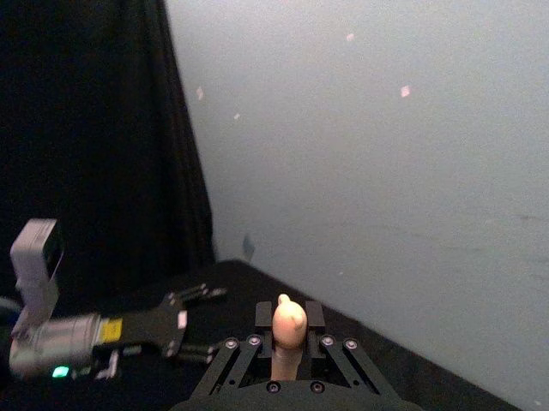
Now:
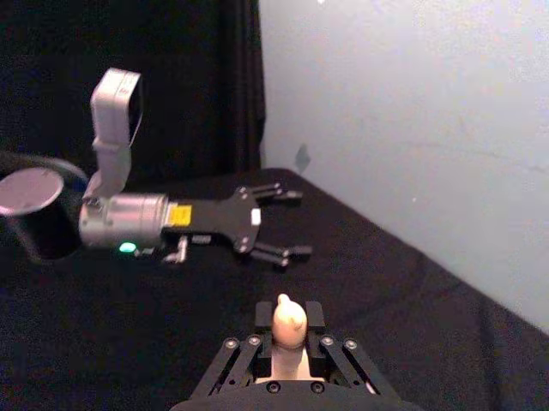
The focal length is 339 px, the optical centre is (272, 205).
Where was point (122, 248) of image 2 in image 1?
[55, 374]
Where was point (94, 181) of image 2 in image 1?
[23, 315]
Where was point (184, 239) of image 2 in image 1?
[114, 353]
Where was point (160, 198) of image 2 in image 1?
[91, 317]
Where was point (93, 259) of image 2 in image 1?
[35, 389]
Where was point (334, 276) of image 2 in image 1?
hidden
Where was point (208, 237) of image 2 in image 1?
[139, 347]
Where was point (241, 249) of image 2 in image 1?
[168, 354]
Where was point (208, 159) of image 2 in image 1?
[162, 262]
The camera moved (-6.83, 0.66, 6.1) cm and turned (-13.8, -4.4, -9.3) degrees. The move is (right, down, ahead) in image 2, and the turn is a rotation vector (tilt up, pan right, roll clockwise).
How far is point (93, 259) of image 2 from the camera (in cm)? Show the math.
In image 1: (35, 389)
Lens distortion: small
Without the rotation = (35, 389) rotated by (13.8, 4.4, 9.3) degrees = (71, 256)
Shift in x = 71 - 93 = -22 px
Pixels from centre = 71 - 272 = -201 px
Depth = (focal length · move right - pixels from centre · move ahead) / shift = (339 · (-6.83) - (-201) · 6.1) / (-22) = (-2315.37 - (-1226.1)) / (-22) = -1089.27 / (-22) = 49.5 cm
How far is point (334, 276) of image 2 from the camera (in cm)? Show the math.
In image 1: hidden, so can't triangulate
Estimated depth ≈ 47.4 cm
